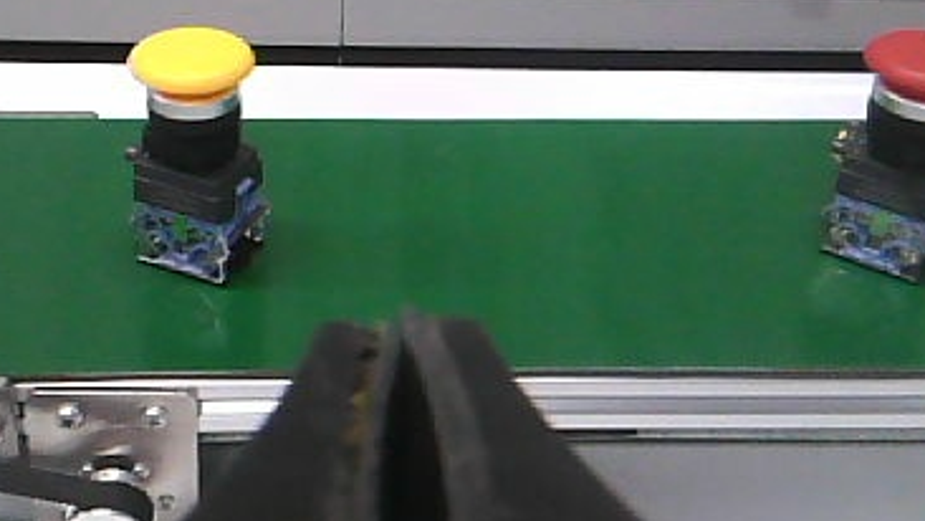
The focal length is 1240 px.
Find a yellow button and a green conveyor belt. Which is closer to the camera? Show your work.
Yellow button: at (195, 64), depth ≈ 37.2 cm
Green conveyor belt: at (610, 246), depth ≈ 42.4 cm
Comparison: 37.2 < 42.4
Closer to the camera: yellow button
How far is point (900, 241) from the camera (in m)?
0.41
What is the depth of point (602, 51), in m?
0.69
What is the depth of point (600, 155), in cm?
47.6
